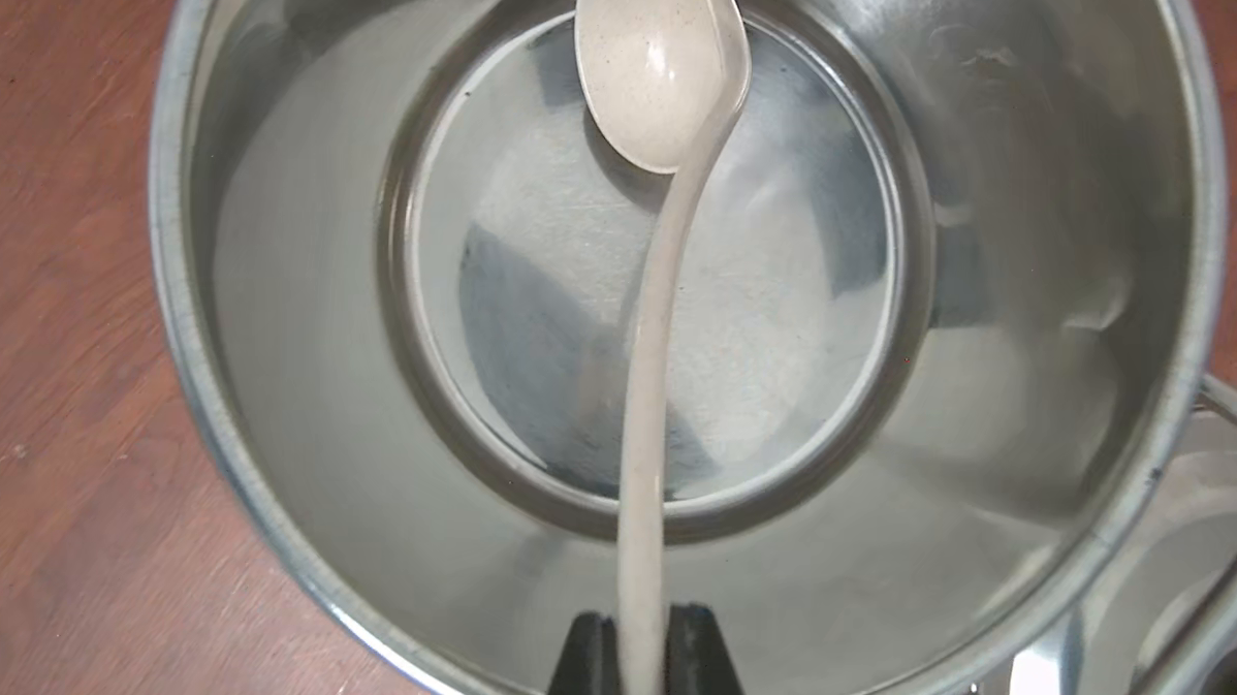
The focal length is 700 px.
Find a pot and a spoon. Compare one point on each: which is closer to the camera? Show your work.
Pot: pixel (950, 284), depth ≈ 29.9 cm
Spoon: pixel (661, 34), depth ≈ 25.7 cm
Compare the depths: 25.7 < 29.9
Closer: spoon
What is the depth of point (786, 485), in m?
0.31
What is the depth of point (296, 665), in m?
0.31
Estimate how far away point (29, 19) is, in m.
0.33
